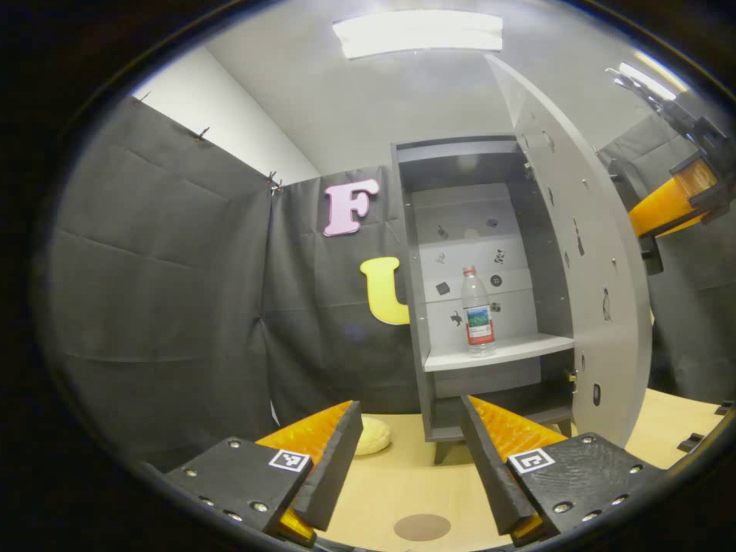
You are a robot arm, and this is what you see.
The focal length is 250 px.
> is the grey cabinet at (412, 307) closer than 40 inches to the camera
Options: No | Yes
Yes
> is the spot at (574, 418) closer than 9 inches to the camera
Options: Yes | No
No
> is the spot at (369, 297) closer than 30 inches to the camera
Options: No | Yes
No
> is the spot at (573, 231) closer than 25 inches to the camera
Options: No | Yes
Yes
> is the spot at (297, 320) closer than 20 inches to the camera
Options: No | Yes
No
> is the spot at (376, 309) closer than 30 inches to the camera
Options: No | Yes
No
